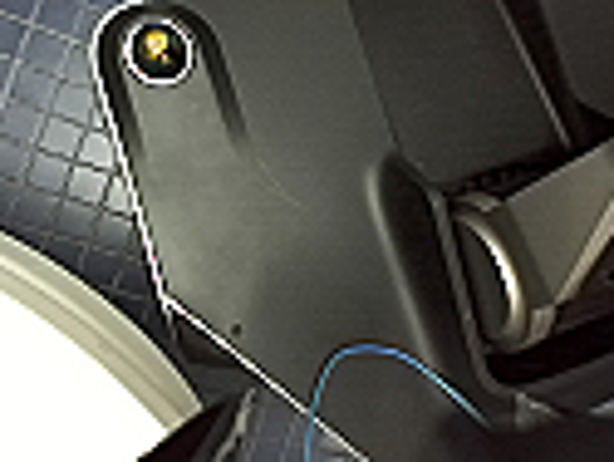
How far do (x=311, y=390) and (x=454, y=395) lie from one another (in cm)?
12.5

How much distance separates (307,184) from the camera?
1.225ft

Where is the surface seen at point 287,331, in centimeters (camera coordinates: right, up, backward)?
(-1.6, -8.2, -35.5)

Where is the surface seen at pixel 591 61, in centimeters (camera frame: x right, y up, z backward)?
(28.2, 16.8, -43.6)

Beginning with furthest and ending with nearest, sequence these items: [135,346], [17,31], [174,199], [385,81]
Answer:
1. [17,31]
2. [385,81]
3. [174,199]
4. [135,346]

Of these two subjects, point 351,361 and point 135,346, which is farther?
point 351,361

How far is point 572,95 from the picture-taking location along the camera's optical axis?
17.14 inches

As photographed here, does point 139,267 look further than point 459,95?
Yes

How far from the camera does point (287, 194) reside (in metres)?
0.370

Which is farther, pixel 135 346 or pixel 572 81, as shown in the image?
pixel 572 81

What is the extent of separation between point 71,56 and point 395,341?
0.571 m

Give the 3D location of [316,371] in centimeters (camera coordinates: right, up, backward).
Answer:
(0.8, -11.4, -35.6)

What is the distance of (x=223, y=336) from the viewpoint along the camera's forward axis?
345 mm

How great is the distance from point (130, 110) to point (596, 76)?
0.438 meters

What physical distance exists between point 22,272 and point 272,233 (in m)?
0.183

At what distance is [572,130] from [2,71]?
69.8cm

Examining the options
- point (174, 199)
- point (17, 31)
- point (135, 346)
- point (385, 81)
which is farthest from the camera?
point (17, 31)

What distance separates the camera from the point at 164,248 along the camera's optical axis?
0.346m

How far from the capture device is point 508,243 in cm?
31.8

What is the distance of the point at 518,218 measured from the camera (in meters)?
0.313

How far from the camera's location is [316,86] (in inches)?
15.26

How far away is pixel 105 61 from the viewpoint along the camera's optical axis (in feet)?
1.161
